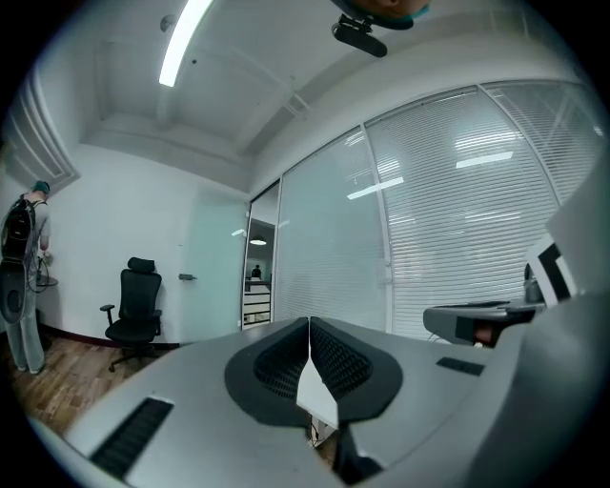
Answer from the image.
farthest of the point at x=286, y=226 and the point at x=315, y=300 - the point at x=286, y=226
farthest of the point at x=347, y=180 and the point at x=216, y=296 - the point at x=216, y=296
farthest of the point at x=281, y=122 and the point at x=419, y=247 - the point at x=281, y=122
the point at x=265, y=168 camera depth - 2.2 m
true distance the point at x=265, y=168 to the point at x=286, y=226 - 1.4 m
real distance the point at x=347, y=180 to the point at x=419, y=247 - 0.7 m
